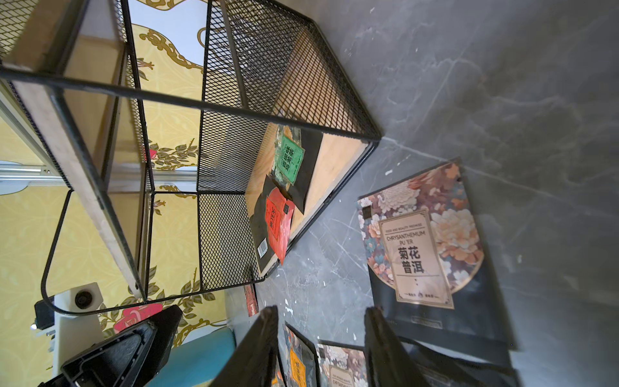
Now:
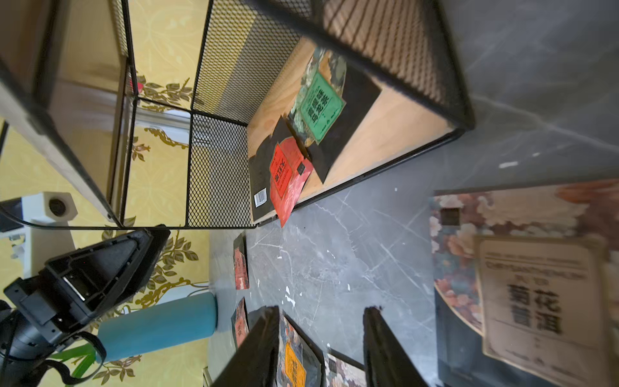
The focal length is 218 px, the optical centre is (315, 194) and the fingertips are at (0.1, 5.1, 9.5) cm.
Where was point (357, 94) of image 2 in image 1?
[307, 138]
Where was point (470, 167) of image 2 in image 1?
[373, 177]
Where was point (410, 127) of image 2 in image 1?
[343, 152]
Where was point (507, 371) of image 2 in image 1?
[408, 308]
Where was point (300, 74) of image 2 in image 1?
[273, 140]
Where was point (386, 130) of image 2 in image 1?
[331, 159]
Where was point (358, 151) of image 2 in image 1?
[320, 179]
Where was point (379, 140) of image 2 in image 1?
[329, 167]
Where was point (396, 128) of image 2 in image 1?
[336, 155]
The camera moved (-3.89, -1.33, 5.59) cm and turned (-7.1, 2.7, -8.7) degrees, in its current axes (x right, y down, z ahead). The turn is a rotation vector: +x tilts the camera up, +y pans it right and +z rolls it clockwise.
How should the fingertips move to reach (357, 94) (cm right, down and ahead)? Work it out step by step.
Same point in image 1: (307, 138)
Lens distortion: small
With the camera's turn undone = (307, 138) rotated by (7.1, -2.7, 8.7) degrees = (307, 107)
Disparity in x = 307 - 357 = -50 px
Pixels from centre = 307 - 315 = -8 px
Depth = (focal length * move right - pixels from centre * move ahead) / disparity = (218 * (-3.89) - (-8) * 5.59) / (-50) = (-848.02 - (-44.72)) / (-50) = -803.3 / (-50) = 16.1 cm
Right of the camera: about 3.1 cm
Down from the camera: about -6.9 cm
Offset = (right, down, depth) - fingertips = (3.1, -6.9, 16.1) - (0.1, 5.1, 9.5) = (3.0, -12.0, 6.6) cm
If I closed now, would that point be between the fingertips? no
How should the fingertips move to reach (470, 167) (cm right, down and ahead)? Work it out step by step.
Same point in image 1: (373, 177)
Lens distortion: small
With the camera's turn undone = (373, 177) rotated by (7.1, -2.7, 8.7) degrees = (367, 158)
Disparity in x = 367 - 470 = -103 px
Pixels from centre = 367 - 315 = 52 px
Depth = (focal length * move right - pixels from centre * move ahead) / disparity = (218 * (-3.89) - 52 * 5.59) / (-103) = (-848.02 - 290.68) / (-103) = -1138.7 / (-103) = 11.1 cm
Right of the camera = (x - centre x) * depth / focal length = (470 - 315) * 11.1 / 218 = 7.9 cm
Down from the camera = (y - centre y) * depth / focal length = (167 - 194) * 11.1 / 218 = -1.4 cm
Offset = (right, down, depth) - fingertips = (7.9, -1.4, 11.1) - (0.1, 5.1, 9.5) = (7.8, -6.5, 1.6) cm
If I closed now, would that point be between the fingertips? no
